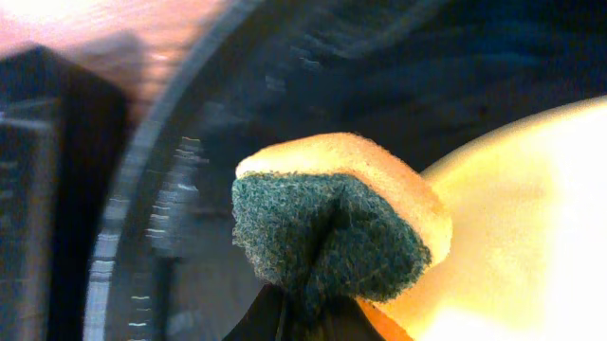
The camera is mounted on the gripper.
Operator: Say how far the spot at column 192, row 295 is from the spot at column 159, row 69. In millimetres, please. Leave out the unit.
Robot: 125
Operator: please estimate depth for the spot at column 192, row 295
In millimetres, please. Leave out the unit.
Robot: 150
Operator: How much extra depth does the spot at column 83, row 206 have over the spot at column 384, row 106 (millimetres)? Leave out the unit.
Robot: 34
